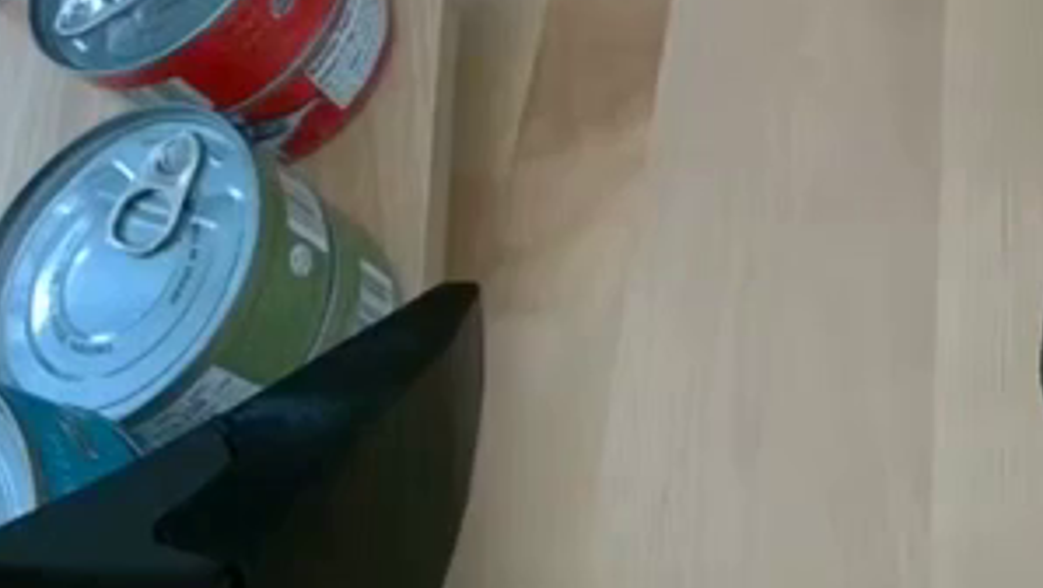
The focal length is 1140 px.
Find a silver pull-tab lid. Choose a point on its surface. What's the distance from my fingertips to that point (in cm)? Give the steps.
Where the fingertips would meet: pixel (773, 333), depth ≈ 11.0 cm
Silver pull-tab lid: pixel (155, 197), depth ≈ 27.6 cm
Ahead = object depth − fingertip depth = 27.6 − 11.0 = 16.6 cm
Right of the fingertips ≈ -13.5 cm
Down from the fingertips ≈ -0.4 cm
Distance = √(ahead² + right² + down²) = √(16.6² + (-13.5)² + (-0.4)²) = 21.4 cm
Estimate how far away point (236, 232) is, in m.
0.26
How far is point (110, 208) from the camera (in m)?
0.28
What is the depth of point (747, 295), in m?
0.33
